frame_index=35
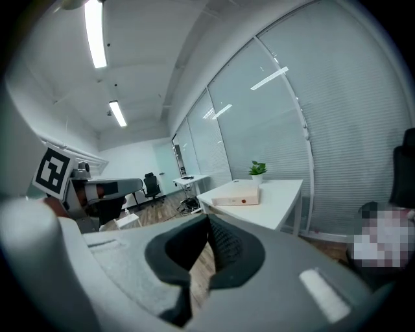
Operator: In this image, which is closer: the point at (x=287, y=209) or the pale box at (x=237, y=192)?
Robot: point at (x=287, y=209)
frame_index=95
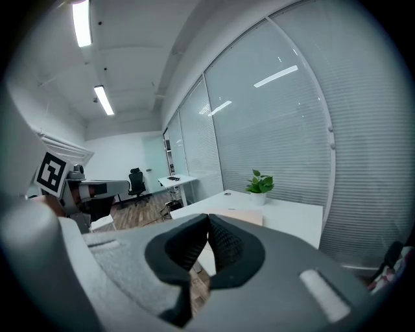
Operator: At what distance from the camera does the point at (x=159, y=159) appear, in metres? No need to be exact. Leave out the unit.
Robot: 3.7
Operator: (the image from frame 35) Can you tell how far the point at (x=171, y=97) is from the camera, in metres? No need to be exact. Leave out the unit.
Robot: 2.9
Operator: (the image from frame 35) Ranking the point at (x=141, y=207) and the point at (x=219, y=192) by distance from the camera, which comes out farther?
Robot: point at (x=141, y=207)
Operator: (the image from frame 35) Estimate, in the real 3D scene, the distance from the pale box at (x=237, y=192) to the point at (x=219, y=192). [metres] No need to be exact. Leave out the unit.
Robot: 0.3
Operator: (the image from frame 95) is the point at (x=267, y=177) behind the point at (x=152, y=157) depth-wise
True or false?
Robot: False
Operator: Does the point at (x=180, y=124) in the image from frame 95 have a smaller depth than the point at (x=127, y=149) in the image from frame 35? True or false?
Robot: True
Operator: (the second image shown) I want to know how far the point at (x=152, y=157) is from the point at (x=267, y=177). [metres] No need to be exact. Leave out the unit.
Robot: 4.0
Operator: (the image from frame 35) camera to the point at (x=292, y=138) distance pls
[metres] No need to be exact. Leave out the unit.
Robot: 0.7
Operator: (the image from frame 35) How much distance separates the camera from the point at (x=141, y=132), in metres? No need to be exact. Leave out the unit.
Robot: 3.6
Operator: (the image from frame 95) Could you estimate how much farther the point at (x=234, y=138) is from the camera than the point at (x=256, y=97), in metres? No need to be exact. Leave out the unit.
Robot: 0.3
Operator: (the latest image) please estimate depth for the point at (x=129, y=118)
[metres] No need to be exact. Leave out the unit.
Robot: 3.1
